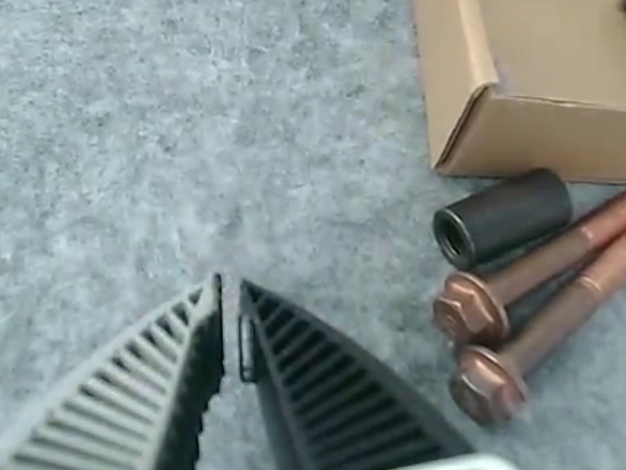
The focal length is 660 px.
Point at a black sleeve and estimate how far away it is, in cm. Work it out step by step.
Location: (502, 214)
Edge pixels: (438, 245), (568, 191)
Size in the image = √((568 − 438)² + (245 − 191)²) = 141 px
Actual size ≈ 3.9 cm
Distance from the camera = focal length × actual size / size in the image = 660 × 3.9 / 141 = 18.3 cm
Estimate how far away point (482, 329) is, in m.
0.161
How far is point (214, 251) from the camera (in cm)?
18.6
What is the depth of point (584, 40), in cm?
25.1
